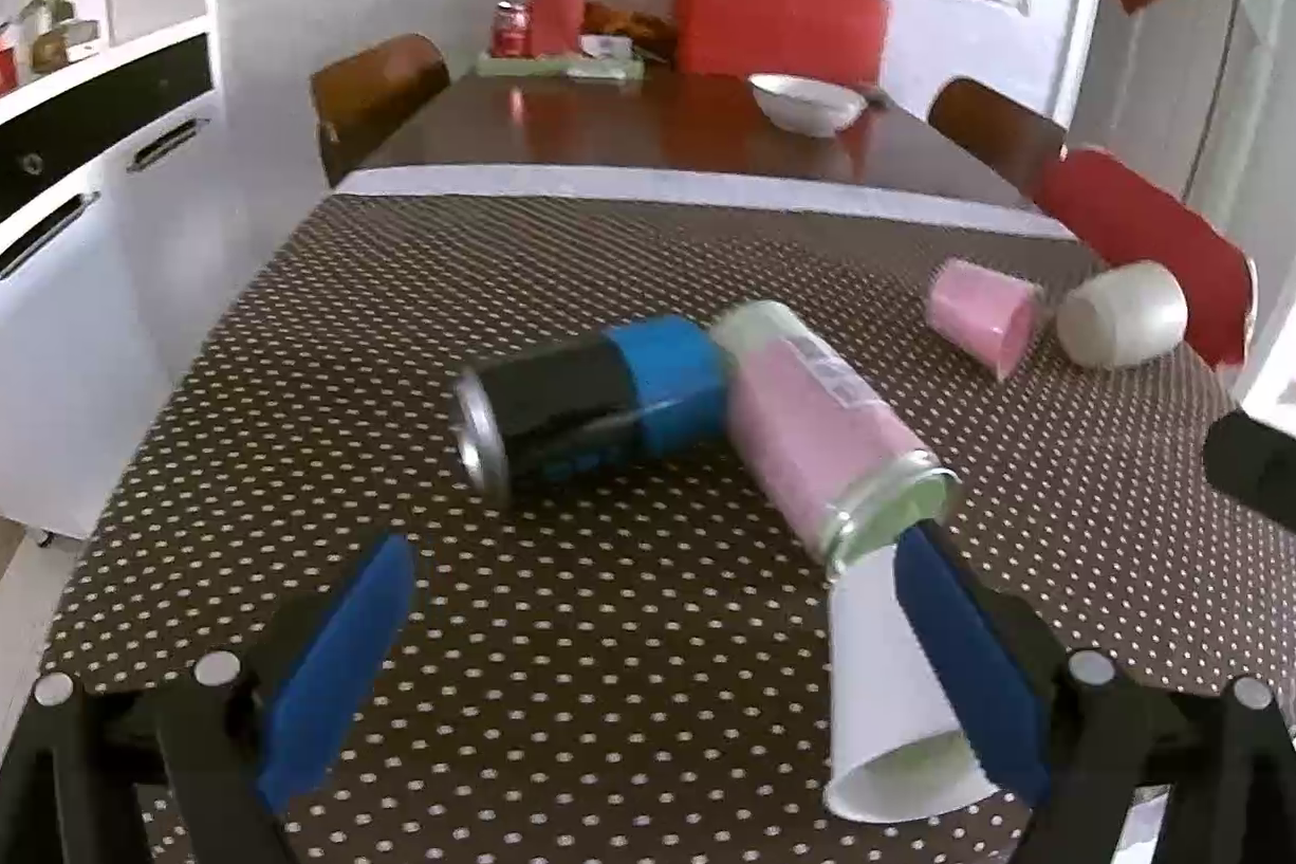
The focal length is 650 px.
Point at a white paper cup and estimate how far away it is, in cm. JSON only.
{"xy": [906, 760], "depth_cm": 18.3}
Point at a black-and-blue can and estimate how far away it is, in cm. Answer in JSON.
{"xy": [541, 417], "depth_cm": 26.3}
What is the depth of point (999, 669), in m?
0.070
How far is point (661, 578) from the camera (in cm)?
26.4
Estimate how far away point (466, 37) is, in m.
1.264
